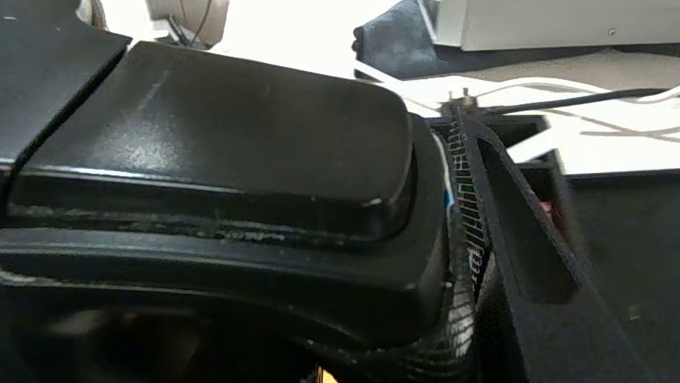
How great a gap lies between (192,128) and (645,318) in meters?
0.371

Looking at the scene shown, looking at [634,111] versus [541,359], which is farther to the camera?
[634,111]

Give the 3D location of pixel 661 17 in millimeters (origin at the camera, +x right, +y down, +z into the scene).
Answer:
(337, -182, 524)

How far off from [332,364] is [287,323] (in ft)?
0.035

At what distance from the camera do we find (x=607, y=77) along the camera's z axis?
0.538m

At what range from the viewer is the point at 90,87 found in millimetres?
74

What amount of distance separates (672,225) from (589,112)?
0.466ft

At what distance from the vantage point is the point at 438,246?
0.071m

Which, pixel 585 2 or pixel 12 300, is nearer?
pixel 12 300

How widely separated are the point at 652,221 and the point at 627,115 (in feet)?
0.457

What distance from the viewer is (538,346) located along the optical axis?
68 millimetres

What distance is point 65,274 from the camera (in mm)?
63

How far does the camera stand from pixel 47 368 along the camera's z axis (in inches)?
2.93

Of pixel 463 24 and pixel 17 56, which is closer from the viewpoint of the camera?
pixel 17 56

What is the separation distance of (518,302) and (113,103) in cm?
6.2

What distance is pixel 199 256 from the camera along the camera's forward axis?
2.44 inches

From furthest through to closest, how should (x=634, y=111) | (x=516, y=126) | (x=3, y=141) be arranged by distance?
(x=634, y=111), (x=516, y=126), (x=3, y=141)

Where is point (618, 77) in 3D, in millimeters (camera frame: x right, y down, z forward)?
(294, -120, 535)

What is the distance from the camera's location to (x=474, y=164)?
0.322ft

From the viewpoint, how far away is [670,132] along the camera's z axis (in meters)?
0.481

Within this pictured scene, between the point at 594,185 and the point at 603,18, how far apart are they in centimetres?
20.5

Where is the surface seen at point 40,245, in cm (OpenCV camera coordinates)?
(-3.4, 0.6, 6.1)

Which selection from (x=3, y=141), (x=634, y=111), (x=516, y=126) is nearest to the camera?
(x=3, y=141)
